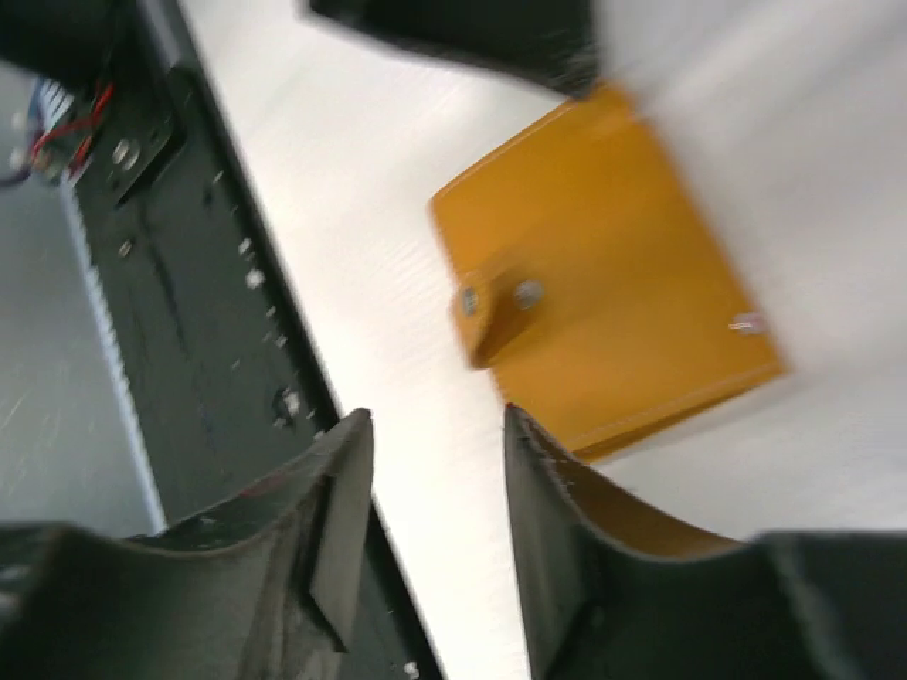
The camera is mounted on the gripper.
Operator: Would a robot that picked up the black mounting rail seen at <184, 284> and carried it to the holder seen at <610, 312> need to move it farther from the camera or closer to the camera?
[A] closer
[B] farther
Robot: A
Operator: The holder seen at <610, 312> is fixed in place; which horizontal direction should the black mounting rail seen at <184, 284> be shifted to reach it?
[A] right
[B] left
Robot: A
